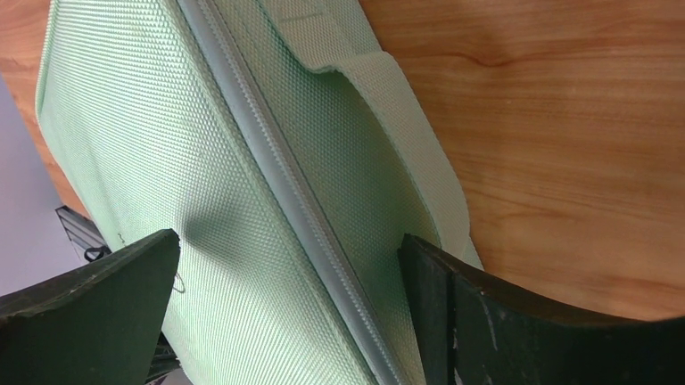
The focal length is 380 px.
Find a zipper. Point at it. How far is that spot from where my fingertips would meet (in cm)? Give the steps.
Where the fingertips would meet: pixel (287, 240), depth ≈ 14.9 cm
Zipper: pixel (242, 95), depth ≈ 11.5 cm
Ahead = object depth − fingertip depth = 11.5 − 14.9 = -3.4 cm
Right of the fingertips ≈ -1.2 cm
Down from the fingertips ≈ -4.7 cm
Straight-line distance = √(ahead² + right² + down²) = √((-3.4)² + (-1.2)² + (-4.7)²) = 5.9 cm
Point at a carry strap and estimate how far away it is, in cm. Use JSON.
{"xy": [310, 31], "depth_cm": 13.4}
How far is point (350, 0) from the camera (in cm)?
16.7
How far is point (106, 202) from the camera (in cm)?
22.1
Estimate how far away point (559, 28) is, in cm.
13.1
